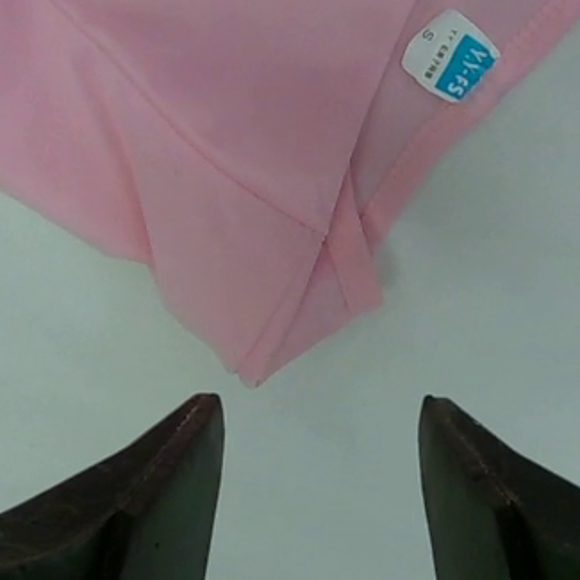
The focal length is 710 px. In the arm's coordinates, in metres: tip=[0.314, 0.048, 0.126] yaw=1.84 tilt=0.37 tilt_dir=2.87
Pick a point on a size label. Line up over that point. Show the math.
Size label: pixel (450, 56)
Where the gripper would land: (262, 215)
Error right in the picture ≈ 0.068 m
Error up in the picture ≈ 0.046 m
Picture right, in the arm's axes = (cos(yaw), sin(yaw)) = (cos(1.84), sin(1.84)) = (-0.266, 0.964)
Picture up, in the arm's axes = (-sin(yaw), cos(yaw)) = (-0.964, -0.266)
Move = error right · picture right + error up · picture up = 0.068 · (-0.266, 0.964) + 0.046 · (-0.964, -0.266) = (-0.062, 0.053) m
Goal = tip + move = (0.314, 0.048) + (-0.062, 0.053) = (0.252, 0.101) m
Distance to move = √((-0.062)² + 0.053²) = 0.082 m
Lined up already (within 0.02 m)? 0.082 ≥ 0.02, so no
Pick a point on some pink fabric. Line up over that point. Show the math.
Pink fabric: pixel (165, 65)
Where the gripper would land: (262, 215)
Error right in the picture ≈ -0.026 m
Error up in the picture ≈ 0.049 m
Picture right, in the arm's axes = (cos(yaw), sin(yaw)) = (cos(1.84), sin(1.84)) = (-0.266, 0.964)
Picture up, in the arm's axes = (-sin(yaw), cos(yaw)) = (-0.964, -0.266)
Move = error right · picture right + error up · picture up = -0.026 · (-0.266, 0.964) + 0.049 · (-0.964, -0.266) = (-0.040, -0.038) m
Goal = tip + move = (0.314, 0.048) + (-0.040, -0.038) = (0.274, 0.010) m
Distance to move = √((-0.040)² + (-0.038)²) = 0.055 m
Lined up already (within 0.02 m)? 0.055 ≥ 0.02, so no
